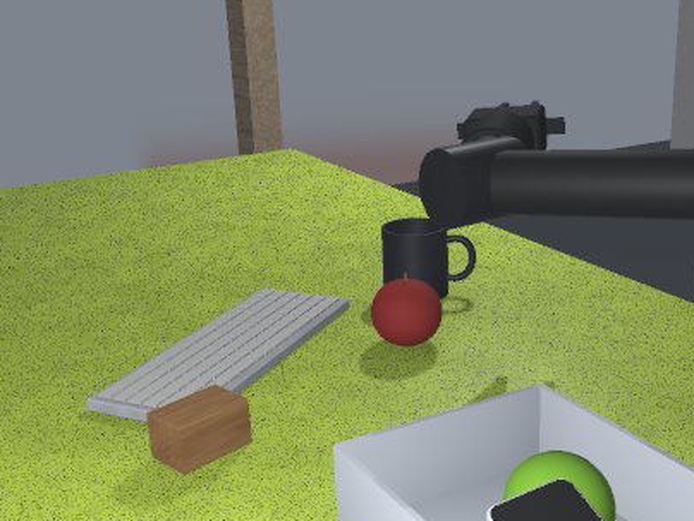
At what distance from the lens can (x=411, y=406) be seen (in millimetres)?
939

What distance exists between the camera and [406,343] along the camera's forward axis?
41.85 inches

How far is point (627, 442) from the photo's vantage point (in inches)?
28.03

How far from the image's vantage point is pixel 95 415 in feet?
3.134

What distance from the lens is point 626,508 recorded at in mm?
727

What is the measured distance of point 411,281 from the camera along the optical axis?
107.4cm

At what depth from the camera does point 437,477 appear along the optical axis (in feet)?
2.525

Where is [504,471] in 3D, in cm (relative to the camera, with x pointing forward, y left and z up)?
(80.4, -13.4, -18.1)

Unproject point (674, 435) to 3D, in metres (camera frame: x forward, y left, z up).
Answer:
(0.857, -0.298, -0.160)

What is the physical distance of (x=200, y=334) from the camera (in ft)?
3.634

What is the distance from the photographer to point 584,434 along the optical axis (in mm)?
756

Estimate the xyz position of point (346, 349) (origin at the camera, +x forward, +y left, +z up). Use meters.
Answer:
(1.085, 0.001, -0.103)
